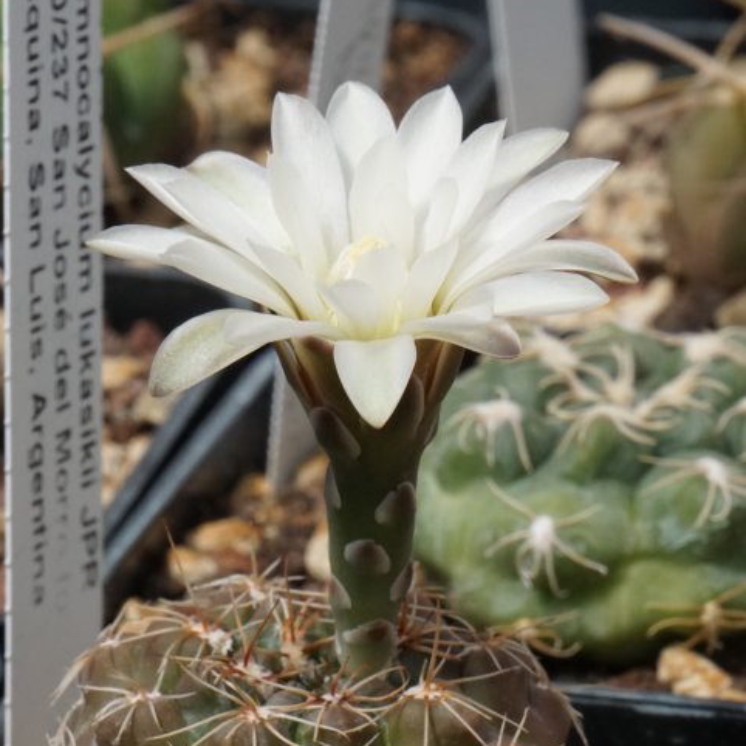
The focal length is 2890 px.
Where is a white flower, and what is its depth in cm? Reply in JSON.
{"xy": [370, 242], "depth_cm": 27.8}
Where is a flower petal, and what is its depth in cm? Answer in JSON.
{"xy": [195, 260], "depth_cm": 27.3}
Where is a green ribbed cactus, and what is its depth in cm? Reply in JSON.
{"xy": [373, 670], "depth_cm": 29.6}
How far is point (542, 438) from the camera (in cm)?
39.4
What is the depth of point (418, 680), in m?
0.30
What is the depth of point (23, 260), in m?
0.33
